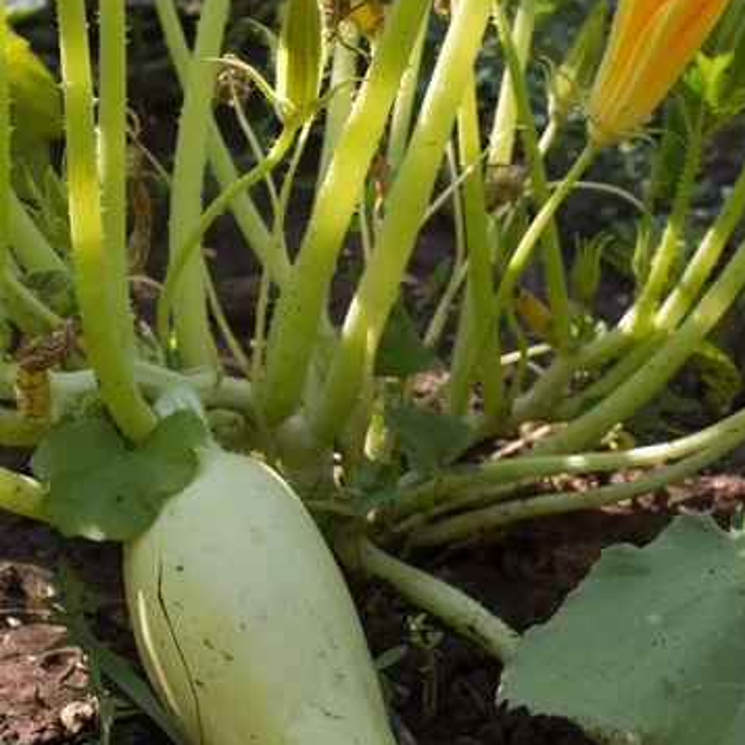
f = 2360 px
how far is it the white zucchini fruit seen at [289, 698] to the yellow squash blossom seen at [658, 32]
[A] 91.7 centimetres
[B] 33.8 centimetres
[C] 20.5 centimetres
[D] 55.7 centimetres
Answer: B
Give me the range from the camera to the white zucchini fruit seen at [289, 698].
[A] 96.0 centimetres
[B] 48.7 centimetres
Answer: A
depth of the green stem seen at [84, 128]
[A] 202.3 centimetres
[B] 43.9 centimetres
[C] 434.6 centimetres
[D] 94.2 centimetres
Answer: D
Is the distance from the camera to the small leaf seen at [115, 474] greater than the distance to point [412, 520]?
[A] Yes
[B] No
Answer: B
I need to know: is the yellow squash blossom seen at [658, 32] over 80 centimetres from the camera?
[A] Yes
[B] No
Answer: A
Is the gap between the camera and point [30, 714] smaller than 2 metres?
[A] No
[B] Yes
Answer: B
